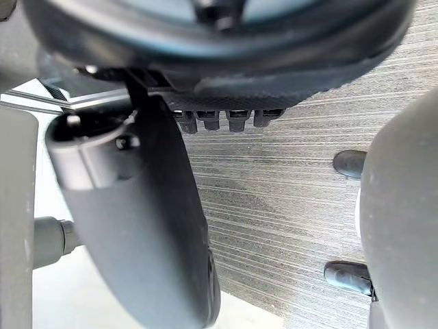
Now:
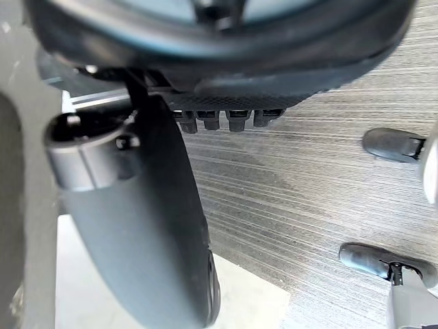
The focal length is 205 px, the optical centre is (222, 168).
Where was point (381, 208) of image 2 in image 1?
[357, 226]
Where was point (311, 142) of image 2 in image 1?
[287, 165]
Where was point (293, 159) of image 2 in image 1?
[272, 182]
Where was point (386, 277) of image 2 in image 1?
[369, 294]
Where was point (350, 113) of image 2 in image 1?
[320, 137]
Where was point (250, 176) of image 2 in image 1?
[233, 201]
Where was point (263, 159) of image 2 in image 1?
[244, 183]
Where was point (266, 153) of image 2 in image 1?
[247, 178]
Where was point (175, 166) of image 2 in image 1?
on the gripper
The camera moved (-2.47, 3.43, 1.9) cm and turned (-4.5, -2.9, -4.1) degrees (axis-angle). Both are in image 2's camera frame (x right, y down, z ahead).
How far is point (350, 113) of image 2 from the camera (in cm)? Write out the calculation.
Match in image 1: (320, 137)
Lens distortion: small
With the camera's turn undone = (320, 137) rotated by (4.5, 2.9, 4.1) degrees = (337, 127)
Disparity in y = 127 - 113 = 14 px
Pixels from centre = 127 - 168 = -41 px
Depth = (focal length * move down - pixels from centre * move ahead) / disparity = (205 * 3.43 - (-41) * 1.9) / 14 = (703.15 - (-77.9)) / 14 = 781.05 / 14 = 55.8 cm
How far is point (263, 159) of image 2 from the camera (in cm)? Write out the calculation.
Match in image 1: (244, 183)
Lens distortion: small
With the camera's turn undone = (244, 183) rotated by (4.5, 2.9, 4.1) degrees = (254, 169)
Disparity in y = 169 - 159 = 10 px
Pixels from centre = 169 - 168 = 1 px
Depth = (focal length * move down - pixels from centre * move ahead) / disparity = (205 * 3.43 - 1 * 1.9) / 10 = (703.15 - 1.9) / 10 = 701.25 / 10 = 70.1 cm
